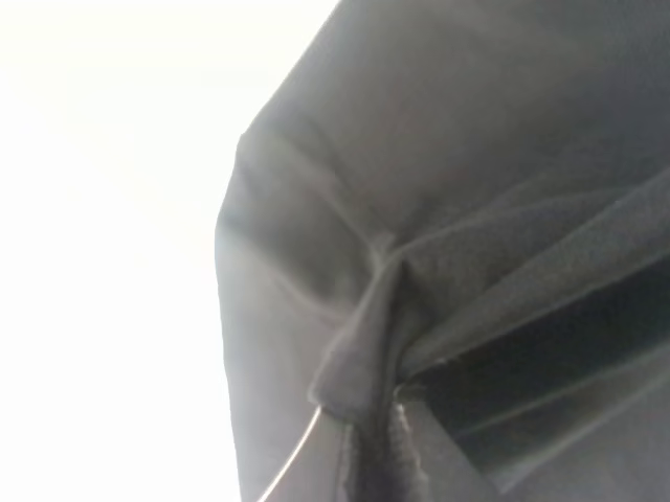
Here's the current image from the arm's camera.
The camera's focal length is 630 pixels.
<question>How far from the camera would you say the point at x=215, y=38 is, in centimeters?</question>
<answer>I'd estimate 31.5 centimetres.</answer>
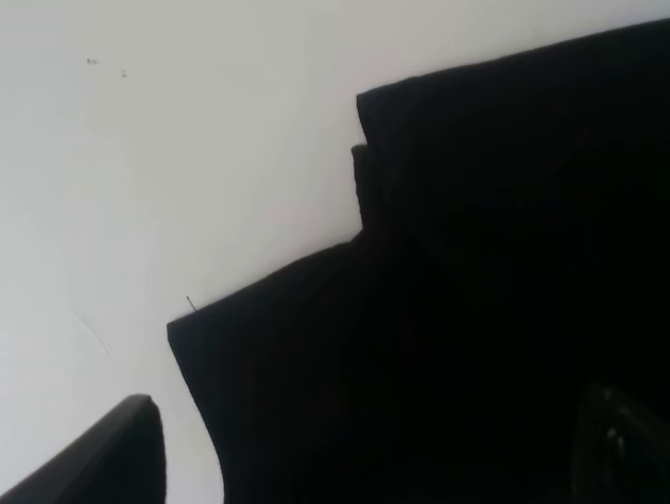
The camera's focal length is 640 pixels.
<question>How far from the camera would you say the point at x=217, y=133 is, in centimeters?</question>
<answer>I'd estimate 19.5 centimetres.</answer>
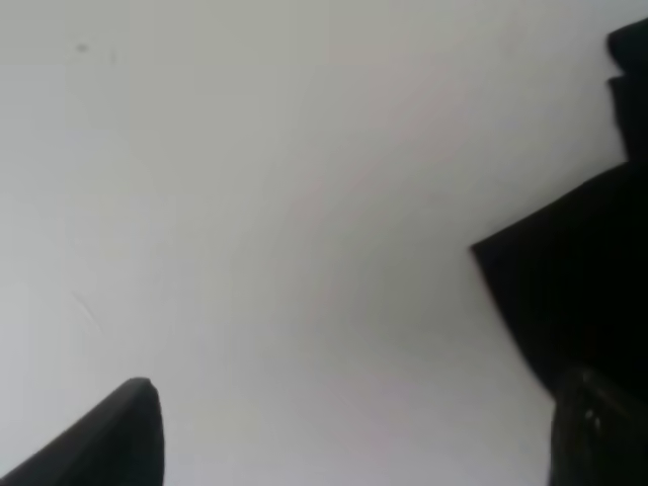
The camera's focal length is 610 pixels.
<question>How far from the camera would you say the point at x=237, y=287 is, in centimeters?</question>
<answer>I'd estimate 19.6 centimetres.</answer>
